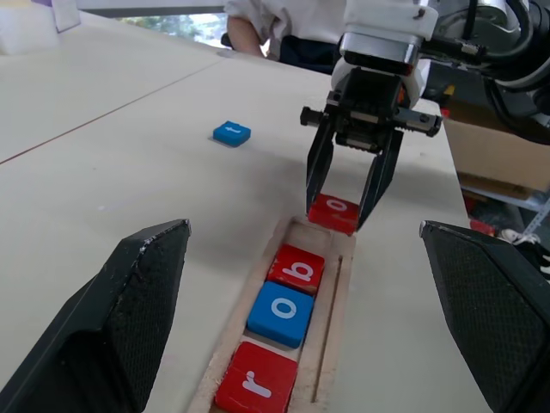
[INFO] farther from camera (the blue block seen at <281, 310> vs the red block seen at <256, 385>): the blue block
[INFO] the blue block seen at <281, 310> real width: 3.3 cm
